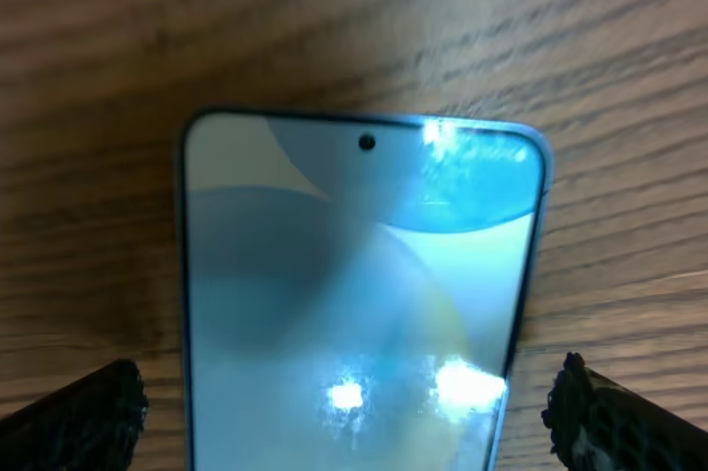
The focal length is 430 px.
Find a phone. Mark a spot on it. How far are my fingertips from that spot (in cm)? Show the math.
Where the fingertips would meet: pixel (350, 385), depth ≈ 9.5 cm
Phone: pixel (361, 218), depth ≈ 9.5 cm
Ahead = object depth - fingertip depth = 9.5 - 9.5 = 0.0 cm
Right of the fingertips ≈ 0.2 cm
Down from the fingertips ≈ -3.7 cm
Straight-line distance = √(ahead² + right² + down²) = √(0.0² + 0.2² + (-3.7)²) = 3.7 cm
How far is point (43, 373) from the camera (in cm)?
10.8
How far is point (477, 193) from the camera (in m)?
0.094
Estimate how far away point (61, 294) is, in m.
0.103
